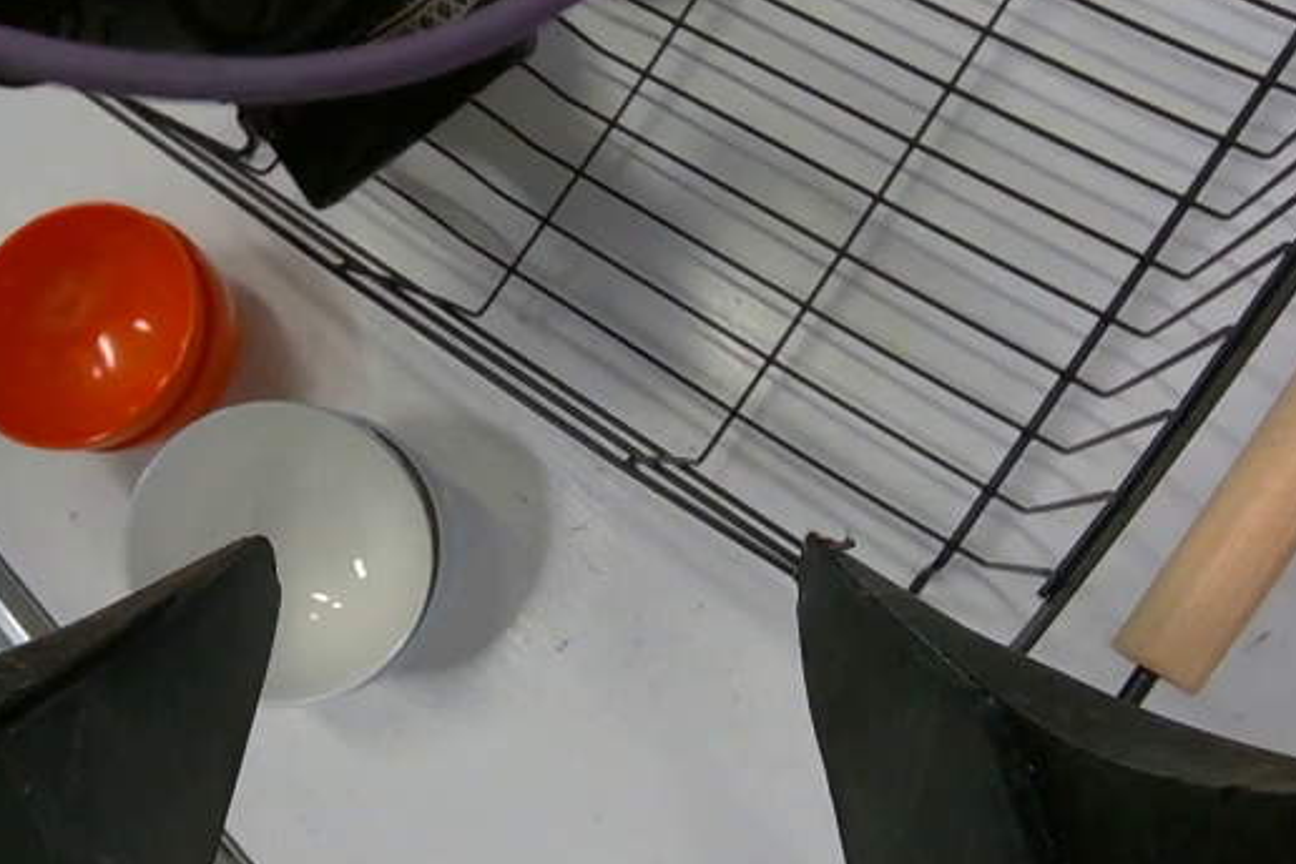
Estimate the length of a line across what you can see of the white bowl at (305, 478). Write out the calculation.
Physical size ≈ 11.9 cm
Opposite edges: (173, 440), (411, 637)
Size in pixels = √((411 − 173)² + (637 − 440)²) = 309 px
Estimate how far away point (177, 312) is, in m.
0.451
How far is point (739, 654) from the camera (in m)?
0.415
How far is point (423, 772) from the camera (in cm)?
44.6
